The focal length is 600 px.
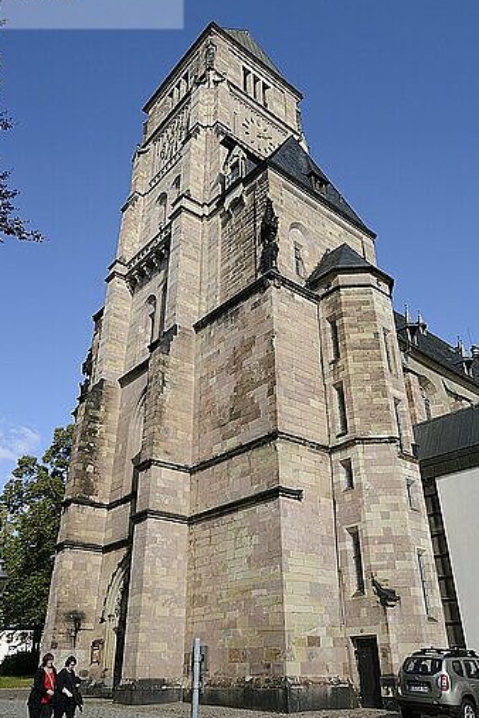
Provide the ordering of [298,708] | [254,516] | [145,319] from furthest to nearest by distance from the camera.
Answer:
1. [145,319]
2. [254,516]
3. [298,708]

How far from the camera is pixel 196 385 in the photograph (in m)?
21.8

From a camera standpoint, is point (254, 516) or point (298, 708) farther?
point (254, 516)

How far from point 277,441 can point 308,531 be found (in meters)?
2.59

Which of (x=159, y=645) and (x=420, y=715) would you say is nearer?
(x=420, y=715)

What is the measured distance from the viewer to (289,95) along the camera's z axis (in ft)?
129

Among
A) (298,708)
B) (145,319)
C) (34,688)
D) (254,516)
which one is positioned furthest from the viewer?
(145,319)

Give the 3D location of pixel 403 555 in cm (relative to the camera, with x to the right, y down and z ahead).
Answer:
(428, 515, 1556)

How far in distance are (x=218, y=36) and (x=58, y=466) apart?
2714 cm

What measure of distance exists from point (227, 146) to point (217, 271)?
9028 millimetres

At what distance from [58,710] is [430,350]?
25.7m

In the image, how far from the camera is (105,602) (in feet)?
69.8

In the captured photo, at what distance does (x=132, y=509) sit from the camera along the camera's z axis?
22.0 meters

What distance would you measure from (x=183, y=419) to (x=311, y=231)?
8964 mm

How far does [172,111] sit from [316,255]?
60.2ft

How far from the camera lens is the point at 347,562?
1629cm

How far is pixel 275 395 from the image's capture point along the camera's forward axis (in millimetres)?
17624

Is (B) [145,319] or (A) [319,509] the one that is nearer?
(A) [319,509]

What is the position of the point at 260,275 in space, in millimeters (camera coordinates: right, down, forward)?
(719, -2923, 20726)

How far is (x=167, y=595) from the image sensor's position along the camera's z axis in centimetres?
1798

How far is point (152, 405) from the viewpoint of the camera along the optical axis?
68.3 feet

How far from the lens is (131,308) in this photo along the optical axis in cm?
2891

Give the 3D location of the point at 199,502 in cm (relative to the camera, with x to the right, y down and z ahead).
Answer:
(-130, 460, 1928)
